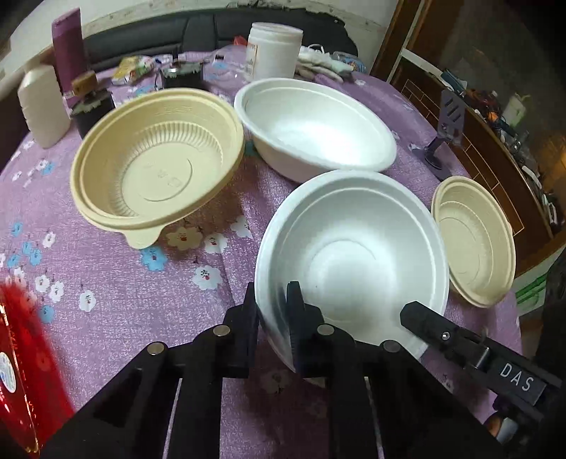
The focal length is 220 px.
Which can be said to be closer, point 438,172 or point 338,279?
point 338,279

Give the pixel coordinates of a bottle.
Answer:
(42,105)

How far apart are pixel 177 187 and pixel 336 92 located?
0.187 m

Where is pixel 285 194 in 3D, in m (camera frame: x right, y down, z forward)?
(0.011, -0.032, 0.184)

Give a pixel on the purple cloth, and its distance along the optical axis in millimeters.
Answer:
(117, 282), 125 millimeters

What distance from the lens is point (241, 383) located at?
110 millimetres

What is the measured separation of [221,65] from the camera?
31.3 cm

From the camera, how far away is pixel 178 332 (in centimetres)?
11.9

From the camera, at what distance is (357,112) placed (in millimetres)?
194

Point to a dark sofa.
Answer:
(198, 30)

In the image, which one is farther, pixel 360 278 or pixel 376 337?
pixel 360 278

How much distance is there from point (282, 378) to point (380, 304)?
8.5cm

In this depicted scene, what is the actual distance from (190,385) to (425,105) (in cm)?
123.0

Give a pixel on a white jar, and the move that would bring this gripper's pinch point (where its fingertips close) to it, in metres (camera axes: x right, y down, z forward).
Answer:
[274,51], offset (0.003, -0.295, 0.104)

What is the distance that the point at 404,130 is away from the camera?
29.8 centimetres

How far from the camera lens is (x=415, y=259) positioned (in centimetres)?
13.1

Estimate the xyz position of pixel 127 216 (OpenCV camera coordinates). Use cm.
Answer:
(-11.5, -1.2, 14.6)

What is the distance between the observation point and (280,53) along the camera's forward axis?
0.787ft

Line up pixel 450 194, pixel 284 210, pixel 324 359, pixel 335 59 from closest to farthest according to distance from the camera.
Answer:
pixel 324 359
pixel 284 210
pixel 450 194
pixel 335 59

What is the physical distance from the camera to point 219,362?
2.52 inches

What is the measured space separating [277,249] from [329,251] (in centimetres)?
5.5
